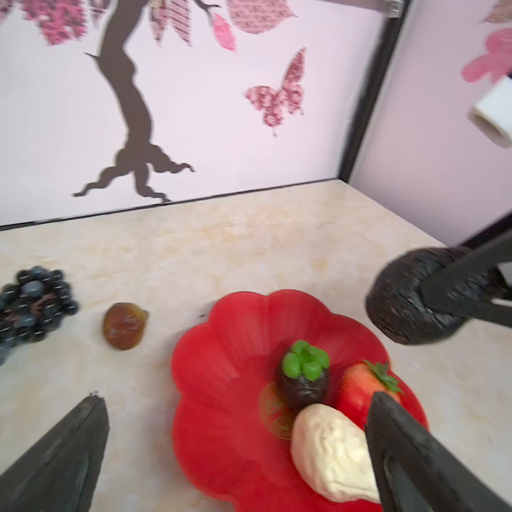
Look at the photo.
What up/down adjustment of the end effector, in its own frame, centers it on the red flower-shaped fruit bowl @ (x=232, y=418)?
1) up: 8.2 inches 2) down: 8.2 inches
2)
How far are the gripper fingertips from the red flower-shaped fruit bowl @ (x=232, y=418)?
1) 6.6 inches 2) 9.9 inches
2)
